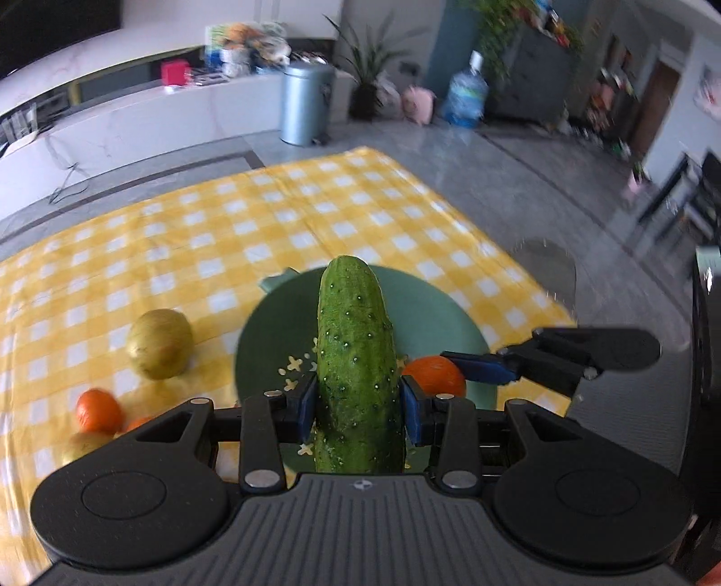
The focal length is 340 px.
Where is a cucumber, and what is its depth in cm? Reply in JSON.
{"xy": [356, 361], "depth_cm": 12.8}
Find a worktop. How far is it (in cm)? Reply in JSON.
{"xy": [189, 226], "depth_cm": 41.0}
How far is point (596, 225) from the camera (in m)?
1.550
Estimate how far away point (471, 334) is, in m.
0.270
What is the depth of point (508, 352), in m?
0.177
